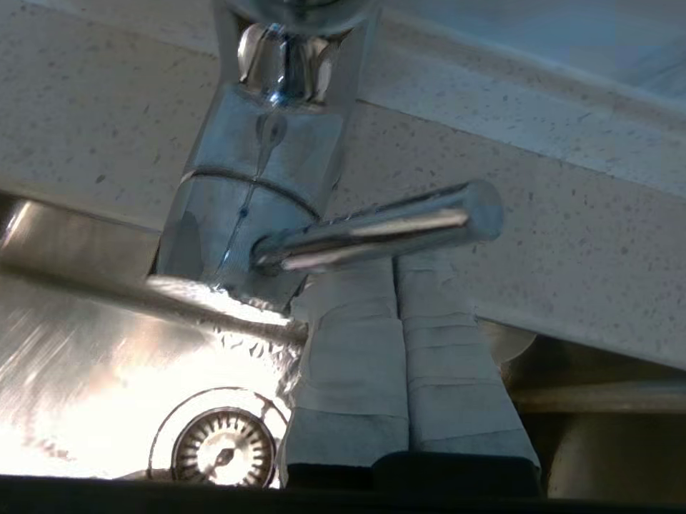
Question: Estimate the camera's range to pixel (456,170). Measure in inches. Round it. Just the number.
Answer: 9

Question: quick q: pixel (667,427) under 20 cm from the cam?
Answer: no

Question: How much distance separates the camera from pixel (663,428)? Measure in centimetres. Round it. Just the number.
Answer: 27

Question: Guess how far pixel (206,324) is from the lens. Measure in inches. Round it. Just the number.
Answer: 16

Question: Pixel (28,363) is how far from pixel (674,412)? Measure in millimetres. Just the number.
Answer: 469

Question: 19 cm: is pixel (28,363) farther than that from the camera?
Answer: yes

